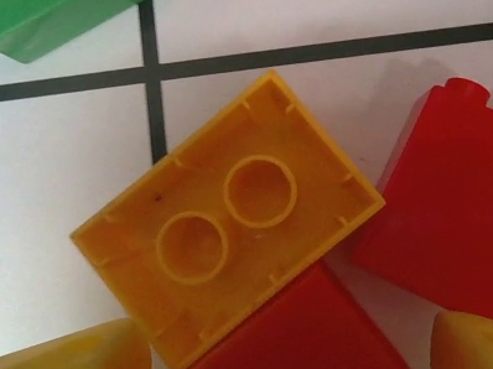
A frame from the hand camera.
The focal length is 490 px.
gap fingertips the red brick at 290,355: 14 mm.
